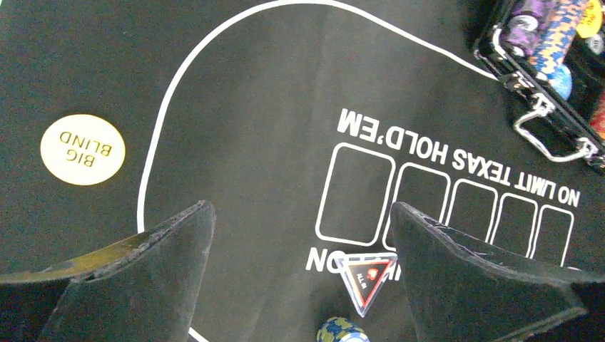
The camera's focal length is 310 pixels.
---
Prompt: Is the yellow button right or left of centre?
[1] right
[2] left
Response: 2

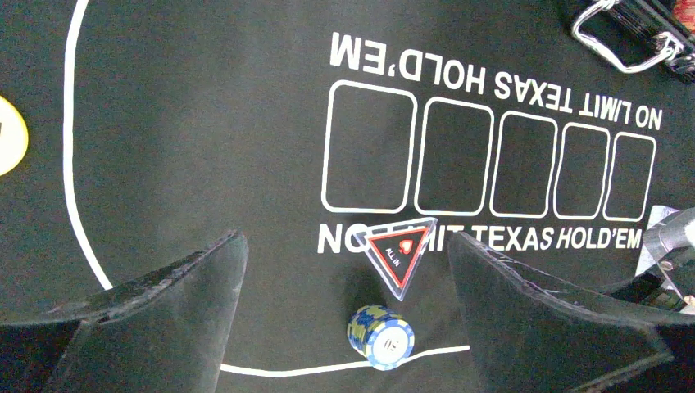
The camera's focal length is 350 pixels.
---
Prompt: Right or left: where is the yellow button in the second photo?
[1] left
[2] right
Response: 1

